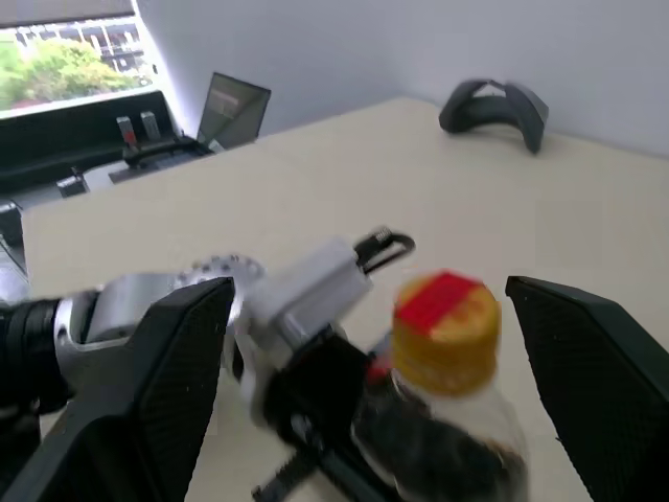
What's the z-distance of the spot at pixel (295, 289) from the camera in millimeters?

It's about 150 mm away.

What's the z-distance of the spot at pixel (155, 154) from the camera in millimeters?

It's about 1096 mm away.

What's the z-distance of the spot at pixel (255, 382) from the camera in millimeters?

It's about 170 mm away.

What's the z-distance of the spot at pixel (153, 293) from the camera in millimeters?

It's about 240 mm away.

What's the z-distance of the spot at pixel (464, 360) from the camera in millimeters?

It's about 103 mm away.

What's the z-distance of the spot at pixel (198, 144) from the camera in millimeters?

It's about 1097 mm away.

